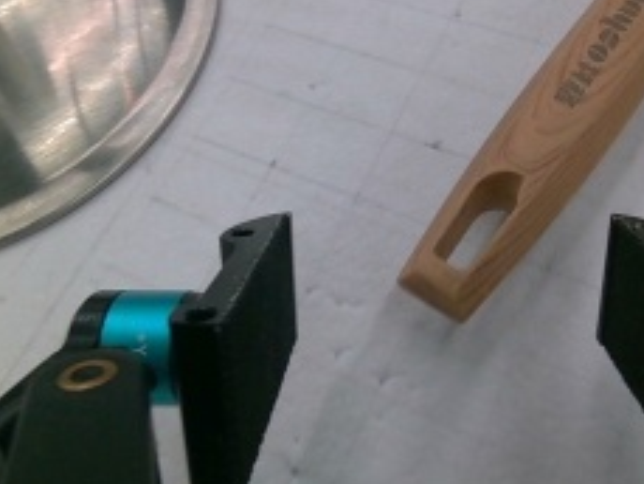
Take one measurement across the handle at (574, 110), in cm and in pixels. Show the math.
True size ≈ 2.1 cm
Endpoints: (533, 79), (614, 140)
Size in pixels = √((614 - 533)² + (140 - 79)²) = 101 px
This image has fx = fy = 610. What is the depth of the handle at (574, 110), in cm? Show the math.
Distance = focal length · true size / size in pixels = 610 · 2.1 / 101 = 12.7 cm
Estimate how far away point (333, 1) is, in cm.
17.1
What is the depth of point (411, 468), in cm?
11.8
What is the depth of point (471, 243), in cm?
13.6
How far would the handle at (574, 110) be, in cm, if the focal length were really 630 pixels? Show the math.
Distance = focal length · true size / size in pixels = 630 · 2.1 / 101 = 13.1 cm
